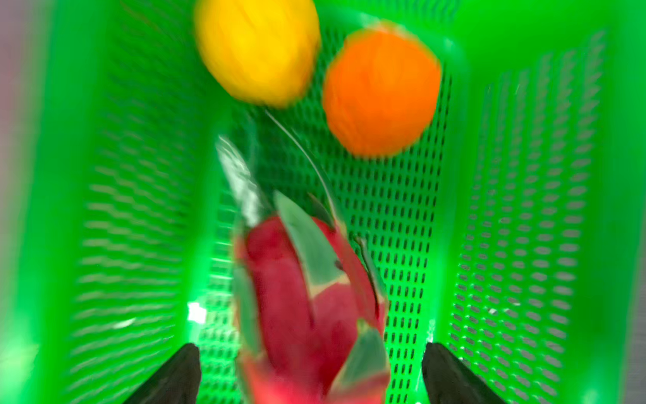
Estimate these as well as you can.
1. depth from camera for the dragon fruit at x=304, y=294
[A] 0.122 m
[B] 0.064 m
[A]
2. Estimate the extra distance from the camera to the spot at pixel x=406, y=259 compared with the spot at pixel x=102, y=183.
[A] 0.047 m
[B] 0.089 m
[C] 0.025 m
[B]
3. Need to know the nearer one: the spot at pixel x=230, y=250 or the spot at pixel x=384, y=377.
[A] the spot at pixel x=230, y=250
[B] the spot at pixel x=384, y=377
[B]
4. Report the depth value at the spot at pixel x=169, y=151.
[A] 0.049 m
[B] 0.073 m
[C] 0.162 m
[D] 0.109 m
[C]
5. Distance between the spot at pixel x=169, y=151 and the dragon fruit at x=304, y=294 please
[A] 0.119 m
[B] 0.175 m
[A]
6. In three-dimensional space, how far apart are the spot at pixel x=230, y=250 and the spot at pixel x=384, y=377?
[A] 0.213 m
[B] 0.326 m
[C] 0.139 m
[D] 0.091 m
[C]
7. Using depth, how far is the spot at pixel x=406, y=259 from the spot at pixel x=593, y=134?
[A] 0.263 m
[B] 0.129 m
[B]
